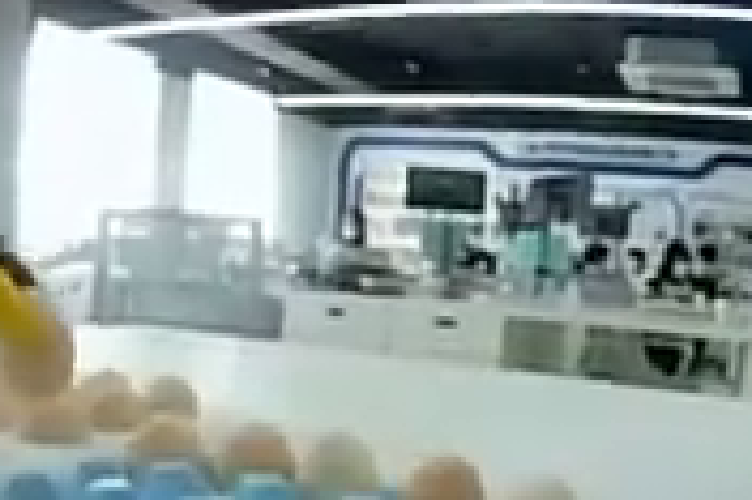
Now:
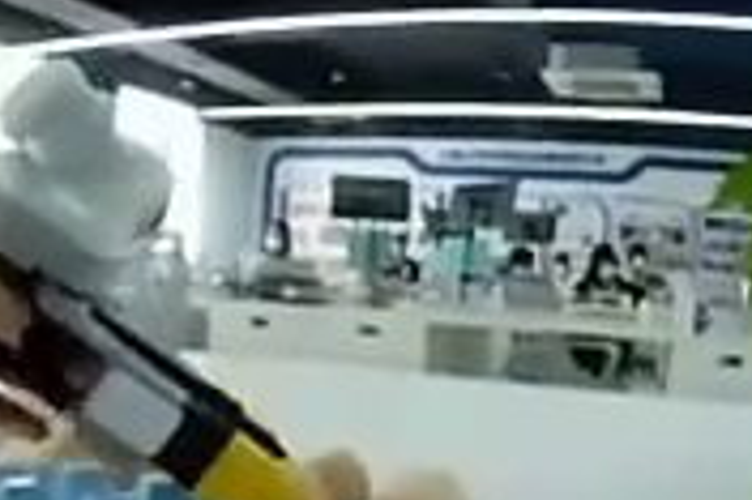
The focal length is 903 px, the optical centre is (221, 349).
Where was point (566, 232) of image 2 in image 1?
[640, 228]
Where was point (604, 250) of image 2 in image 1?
[677, 246]
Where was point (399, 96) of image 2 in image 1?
[474, 87]
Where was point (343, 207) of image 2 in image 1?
[418, 197]
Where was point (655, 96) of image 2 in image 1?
[732, 92]
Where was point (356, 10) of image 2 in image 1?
out of view
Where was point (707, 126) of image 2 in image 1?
out of view
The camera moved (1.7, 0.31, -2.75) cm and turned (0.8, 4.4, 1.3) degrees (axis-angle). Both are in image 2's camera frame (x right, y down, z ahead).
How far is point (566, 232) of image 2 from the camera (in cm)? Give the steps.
Match in image 1: (640, 228)
Lens distortion: too large to triangulate
Depth: about 555.5 cm
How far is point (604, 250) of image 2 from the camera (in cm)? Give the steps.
Match in image 1: (677, 246)
Lens distortion: too large to triangulate
Depth: about 550.1 cm
